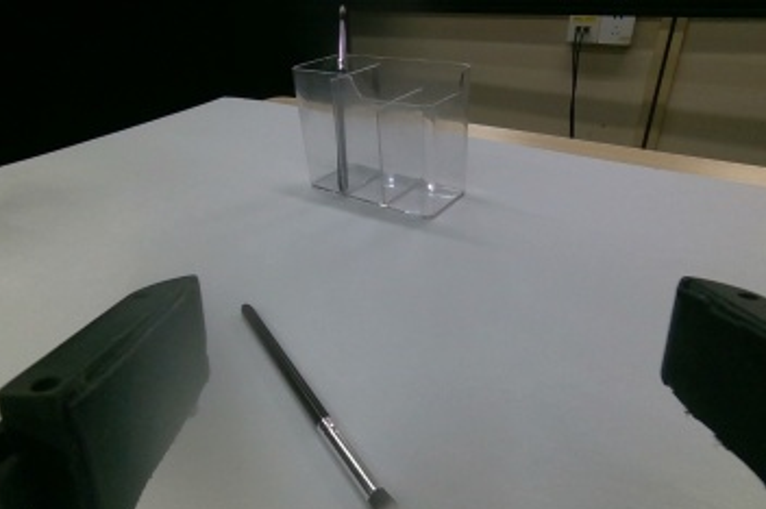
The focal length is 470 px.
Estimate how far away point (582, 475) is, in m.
0.18
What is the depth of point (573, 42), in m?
1.33
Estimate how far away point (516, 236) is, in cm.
32.7
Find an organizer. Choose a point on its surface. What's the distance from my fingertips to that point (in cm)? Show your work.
Where the fingertips would meet: at (428, 296), depth ~ 11.2 cm
Organizer: at (388, 135), depth ~ 33.6 cm
Ahead = object depth - fingertip depth = 33.6 - 11.2 = 22.4 cm
Right of the fingertips ~ -1.0 cm
Down from the fingertips ~ -9.8 cm
Distance = sqrt(ahead**2 + right**2 + down**2) = sqrt(22.4**2 + (-1.0)**2 + (-9.8)**2) = 24.5 cm
